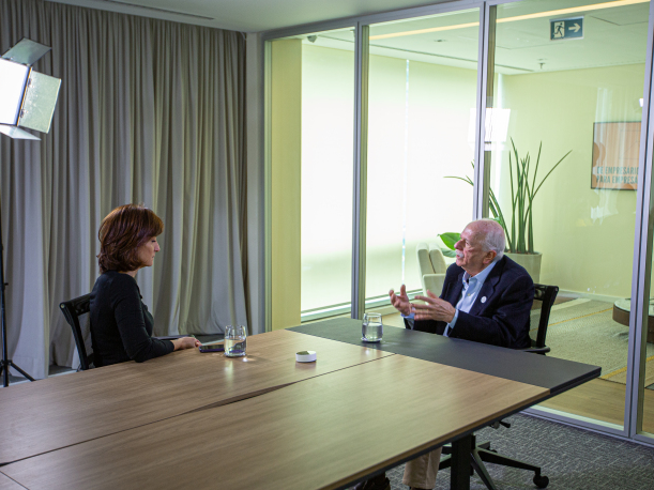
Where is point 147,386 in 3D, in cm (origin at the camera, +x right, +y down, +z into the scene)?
(-61, 48, 216)

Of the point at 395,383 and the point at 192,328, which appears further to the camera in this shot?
the point at 192,328

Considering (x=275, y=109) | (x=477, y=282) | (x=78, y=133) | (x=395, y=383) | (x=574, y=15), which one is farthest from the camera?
(x=275, y=109)

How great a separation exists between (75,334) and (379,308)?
283 centimetres

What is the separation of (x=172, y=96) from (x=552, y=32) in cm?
298

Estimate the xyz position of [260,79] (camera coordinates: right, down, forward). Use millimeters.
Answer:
(-582, -1450, 5633)

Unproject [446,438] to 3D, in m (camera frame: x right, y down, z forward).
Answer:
(0.33, 0.53, 1.77)

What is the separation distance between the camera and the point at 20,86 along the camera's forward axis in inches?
150

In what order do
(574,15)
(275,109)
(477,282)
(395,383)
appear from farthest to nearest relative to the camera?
(275,109)
(574,15)
(477,282)
(395,383)

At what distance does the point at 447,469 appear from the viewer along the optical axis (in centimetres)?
324

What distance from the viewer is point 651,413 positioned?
3646mm

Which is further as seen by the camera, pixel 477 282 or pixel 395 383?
pixel 477 282

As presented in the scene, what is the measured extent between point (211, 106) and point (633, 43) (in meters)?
3.31

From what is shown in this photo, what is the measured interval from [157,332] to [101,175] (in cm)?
140

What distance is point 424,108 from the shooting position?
460 centimetres

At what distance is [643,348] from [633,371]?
147mm

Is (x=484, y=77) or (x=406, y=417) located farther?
(x=484, y=77)

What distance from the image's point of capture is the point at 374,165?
495 cm

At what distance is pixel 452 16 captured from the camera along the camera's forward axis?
436cm

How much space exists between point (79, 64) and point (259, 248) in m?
2.09

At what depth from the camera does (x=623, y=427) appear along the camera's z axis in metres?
3.71

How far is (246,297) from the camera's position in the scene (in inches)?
232

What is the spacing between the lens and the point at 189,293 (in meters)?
5.53
